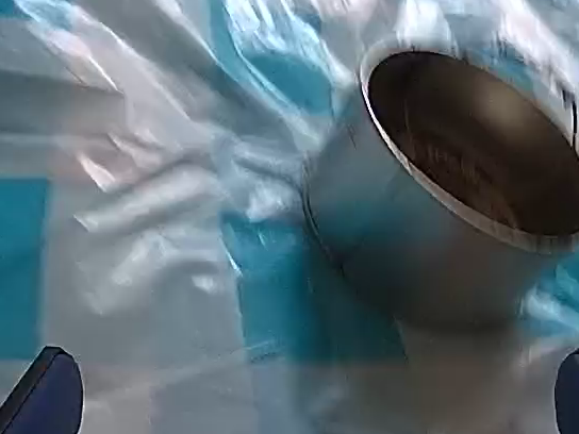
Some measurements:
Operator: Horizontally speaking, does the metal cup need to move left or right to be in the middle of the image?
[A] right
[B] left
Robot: [B] left
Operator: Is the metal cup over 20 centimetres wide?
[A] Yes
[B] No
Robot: [B] No
